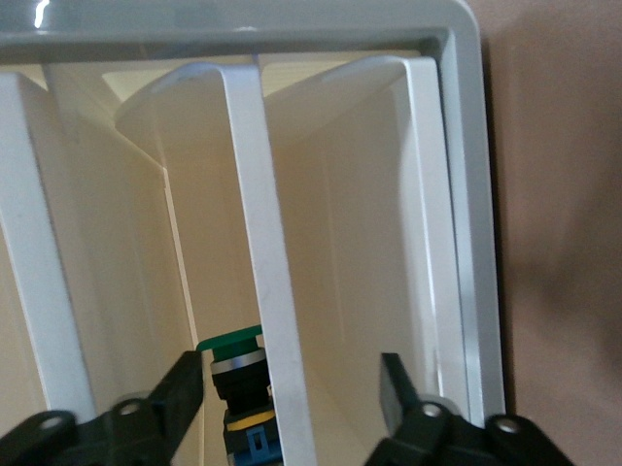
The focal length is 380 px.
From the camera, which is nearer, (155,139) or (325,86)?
(325,86)

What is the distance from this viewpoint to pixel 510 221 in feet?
0.468

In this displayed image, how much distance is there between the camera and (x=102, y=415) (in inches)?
4.51

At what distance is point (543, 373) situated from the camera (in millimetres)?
137

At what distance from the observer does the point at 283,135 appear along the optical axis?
28.5cm

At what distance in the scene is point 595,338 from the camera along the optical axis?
0.380ft

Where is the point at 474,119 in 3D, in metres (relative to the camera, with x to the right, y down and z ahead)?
(0.060, -0.044, 0.139)

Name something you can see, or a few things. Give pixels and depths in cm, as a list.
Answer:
- green-capped button (230,362): 18.4 cm

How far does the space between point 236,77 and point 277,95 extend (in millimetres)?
58

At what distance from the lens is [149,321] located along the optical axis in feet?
0.703

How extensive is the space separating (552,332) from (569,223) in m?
0.040

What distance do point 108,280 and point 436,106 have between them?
143 mm

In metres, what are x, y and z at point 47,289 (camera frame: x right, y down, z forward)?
(-0.075, 0.015, 0.105)

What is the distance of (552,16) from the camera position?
115 mm

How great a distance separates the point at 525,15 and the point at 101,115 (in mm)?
167

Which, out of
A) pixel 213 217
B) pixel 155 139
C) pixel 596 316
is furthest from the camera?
pixel 213 217

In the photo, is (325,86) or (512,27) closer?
(512,27)

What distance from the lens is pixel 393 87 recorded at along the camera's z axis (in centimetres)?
15.1
